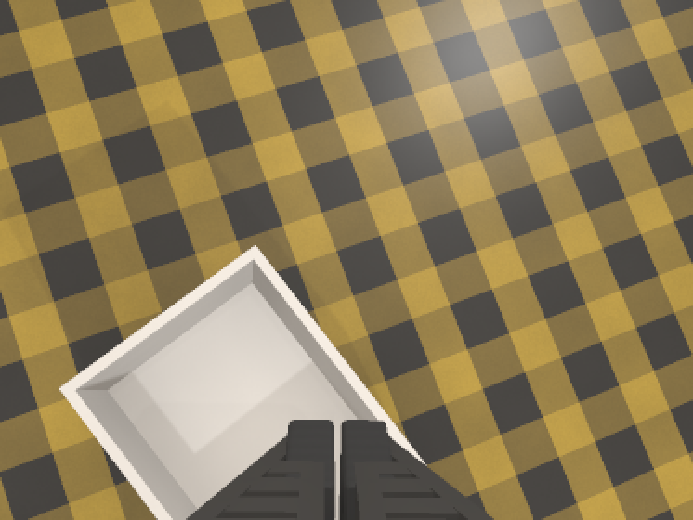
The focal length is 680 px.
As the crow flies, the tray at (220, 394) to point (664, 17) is 217 millimeters.
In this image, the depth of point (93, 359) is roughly 212 millimeters.
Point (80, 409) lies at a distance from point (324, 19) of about 156 millimeters.
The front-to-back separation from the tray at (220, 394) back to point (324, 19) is 32 millimeters.
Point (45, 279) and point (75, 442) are 52 millimeters apart.
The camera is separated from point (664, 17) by 266 millimeters.
